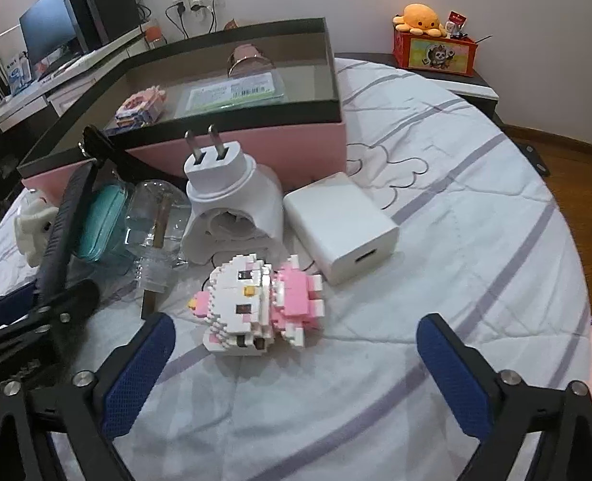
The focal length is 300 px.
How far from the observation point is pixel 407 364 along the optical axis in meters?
0.112

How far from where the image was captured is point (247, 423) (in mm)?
106

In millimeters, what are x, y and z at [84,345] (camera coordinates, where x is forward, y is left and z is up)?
(133, 124, -63)

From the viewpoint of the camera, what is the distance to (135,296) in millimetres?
151

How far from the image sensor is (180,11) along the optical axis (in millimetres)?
993

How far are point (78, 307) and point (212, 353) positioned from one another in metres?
0.086

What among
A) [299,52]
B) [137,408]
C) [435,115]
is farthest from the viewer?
[299,52]

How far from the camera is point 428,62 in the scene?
94.0 cm

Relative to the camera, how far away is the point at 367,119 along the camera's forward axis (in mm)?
222

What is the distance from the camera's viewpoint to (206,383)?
11.8 cm

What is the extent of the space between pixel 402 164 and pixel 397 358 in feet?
0.418

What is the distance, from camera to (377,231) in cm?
13.4

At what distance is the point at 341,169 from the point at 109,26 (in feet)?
4.318

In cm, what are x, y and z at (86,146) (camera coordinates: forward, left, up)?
(14.4, 13.1, 5.8)

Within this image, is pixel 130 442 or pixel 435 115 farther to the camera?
pixel 435 115

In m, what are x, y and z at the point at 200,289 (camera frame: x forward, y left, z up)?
(0.150, 0.051, -0.026)

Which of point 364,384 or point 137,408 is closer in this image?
point 137,408

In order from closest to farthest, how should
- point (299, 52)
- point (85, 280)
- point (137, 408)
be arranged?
point (137, 408)
point (85, 280)
point (299, 52)

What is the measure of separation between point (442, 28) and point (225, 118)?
1221 mm

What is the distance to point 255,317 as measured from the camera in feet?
0.362

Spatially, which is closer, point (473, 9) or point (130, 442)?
point (130, 442)

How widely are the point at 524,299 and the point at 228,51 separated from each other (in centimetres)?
38.7

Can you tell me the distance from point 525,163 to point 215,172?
0.228 meters
